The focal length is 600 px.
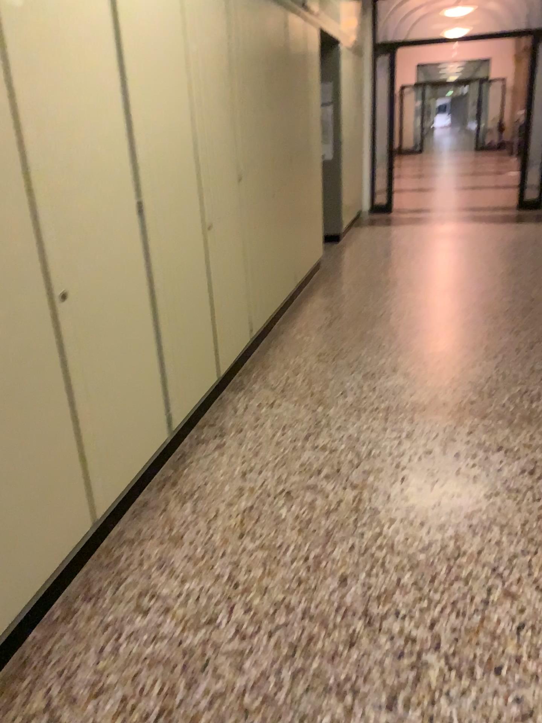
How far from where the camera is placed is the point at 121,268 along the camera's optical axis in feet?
7.32

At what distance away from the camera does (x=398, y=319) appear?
4.57 metres

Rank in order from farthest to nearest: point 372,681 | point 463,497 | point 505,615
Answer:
1. point 463,497
2. point 505,615
3. point 372,681

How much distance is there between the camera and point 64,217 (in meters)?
1.87

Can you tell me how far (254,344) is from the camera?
163 inches

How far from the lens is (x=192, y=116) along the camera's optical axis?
2.75m

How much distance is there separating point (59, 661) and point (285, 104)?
3808 millimetres

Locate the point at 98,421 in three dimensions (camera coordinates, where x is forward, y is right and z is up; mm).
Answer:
(2105, -599, -236)

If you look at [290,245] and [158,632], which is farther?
[290,245]

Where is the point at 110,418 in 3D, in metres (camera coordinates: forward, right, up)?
(2.18, -0.58, -0.23)

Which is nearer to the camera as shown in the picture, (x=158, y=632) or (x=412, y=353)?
(x=158, y=632)

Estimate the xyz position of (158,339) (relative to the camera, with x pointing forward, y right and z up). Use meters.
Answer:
(2.54, -0.47, 0.06)

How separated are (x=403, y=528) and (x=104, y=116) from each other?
5.96ft

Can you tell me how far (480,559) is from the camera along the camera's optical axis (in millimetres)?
2055

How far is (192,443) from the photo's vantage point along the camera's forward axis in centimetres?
288

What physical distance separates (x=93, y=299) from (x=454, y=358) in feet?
8.11

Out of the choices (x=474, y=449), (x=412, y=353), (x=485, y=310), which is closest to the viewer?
(x=474, y=449)

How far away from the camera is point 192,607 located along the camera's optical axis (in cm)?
191

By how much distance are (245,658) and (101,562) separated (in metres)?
0.68

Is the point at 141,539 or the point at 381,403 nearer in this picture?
the point at 141,539

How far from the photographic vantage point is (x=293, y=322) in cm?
468

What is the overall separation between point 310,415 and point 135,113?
5.50ft

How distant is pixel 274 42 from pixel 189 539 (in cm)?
322
